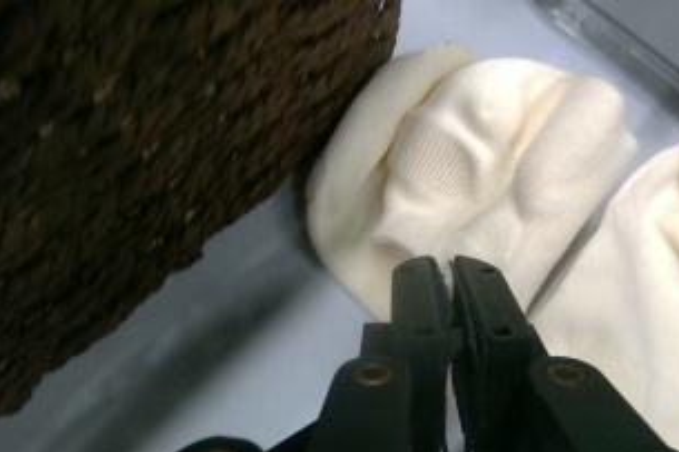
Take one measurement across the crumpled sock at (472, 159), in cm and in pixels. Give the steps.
Actual span ~ 7.4 cm
Opposite edges: (368, 306), (541, 64)
Span in the image = sqrt((541 - 368)**2 + (306 - 64)**2) = 297 px
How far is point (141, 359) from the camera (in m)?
0.127
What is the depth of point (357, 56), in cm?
12.3
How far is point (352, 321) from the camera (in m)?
0.137
